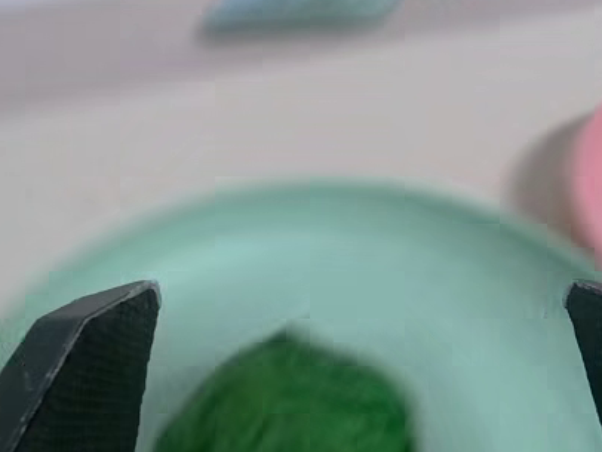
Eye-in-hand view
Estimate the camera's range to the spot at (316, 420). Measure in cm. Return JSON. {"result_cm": 11.3}
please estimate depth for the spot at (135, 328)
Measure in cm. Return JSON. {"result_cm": 9.2}
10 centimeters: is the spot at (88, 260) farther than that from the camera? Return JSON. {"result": true}
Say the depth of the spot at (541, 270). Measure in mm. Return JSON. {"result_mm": 177}
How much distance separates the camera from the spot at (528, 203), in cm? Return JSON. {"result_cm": 21.7}
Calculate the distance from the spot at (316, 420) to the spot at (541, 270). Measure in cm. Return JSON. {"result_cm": 9.9}
